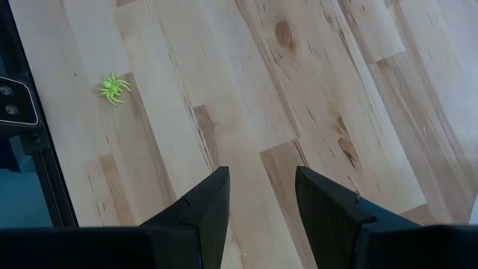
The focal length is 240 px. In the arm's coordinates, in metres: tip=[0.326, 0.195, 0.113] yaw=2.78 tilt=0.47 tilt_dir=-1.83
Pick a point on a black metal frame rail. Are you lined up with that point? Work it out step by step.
Black metal frame rail: pixel (30, 142)
Going straight down, the gripper lands at: (262, 167)
Gap right in the picture ~ -0.222 m
Gap up in the picture ~ 0.023 m
Picture right, in the arm's axes = (cos(yaw), sin(yaw)) = (cos(2.78), sin(2.78)) = (-0.935, 0.354)
Picture up, in the arm's axes = (-sin(yaw), cos(yaw)) = (-0.354, -0.935)
Move = gap right * picture right + gap up * picture up = -0.222 * (-0.935, 0.354) + 0.023 * (-0.354, -0.935) = (0.199, -0.100) m
Target = tip + move = (0.326, 0.195) + (0.199, -0.100) = (0.525, 0.095) m
Length of the move = sqrt(0.199**2 + (-0.100)**2) = 0.223 m
Lined up (within 0.02 m)? 0.223 >= 0.02, so no
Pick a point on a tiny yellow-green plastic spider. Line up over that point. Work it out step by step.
Tiny yellow-green plastic spider: pixel (114, 87)
Going straight down, the gripper lands at: (262, 167)
Gap right in the picture ~ -0.146 m
Gap up in the picture ~ 0.078 m
Picture right, in the arm's axes = (cos(yaw), sin(yaw)) = (cos(2.78), sin(2.78)) = (-0.935, 0.354)
Picture up, in the arm's axes = (-sin(yaw), cos(yaw)) = (-0.354, -0.935)
Move = gap right * picture right + gap up * picture up = -0.146 * (-0.935, 0.354) + 0.078 * (-0.354, -0.935) = (0.109, -0.125) m
Target = tip + move = (0.326, 0.195) + (0.109, -0.125) = (0.435, 0.070) m
Length of the move = sqrt(0.109**2 + (-0.125)**2) = 0.166 m
Already lined up (within 0.02 m)? 0.166 >= 0.02, so no
